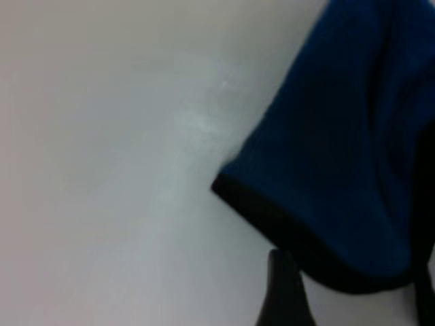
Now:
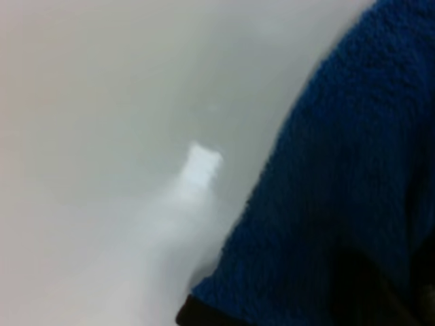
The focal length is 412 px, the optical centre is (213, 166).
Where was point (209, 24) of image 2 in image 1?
out of view
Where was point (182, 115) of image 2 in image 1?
out of view
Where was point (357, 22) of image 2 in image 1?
out of view
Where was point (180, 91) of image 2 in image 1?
out of view
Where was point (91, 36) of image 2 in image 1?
out of view
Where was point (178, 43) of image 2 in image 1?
out of view
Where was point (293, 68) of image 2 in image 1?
out of view
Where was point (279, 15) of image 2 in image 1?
out of view
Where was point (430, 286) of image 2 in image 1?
on the gripper
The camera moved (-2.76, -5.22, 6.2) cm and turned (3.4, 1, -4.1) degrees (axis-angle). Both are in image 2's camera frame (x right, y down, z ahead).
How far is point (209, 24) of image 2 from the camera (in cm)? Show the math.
Same point in image 1: out of view, so can't triangulate
Depth by eye ≈ 12.7 cm
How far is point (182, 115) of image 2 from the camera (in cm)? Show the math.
Same point in image 1: out of view, so can't triangulate
Depth by eye ≈ 12.9 cm
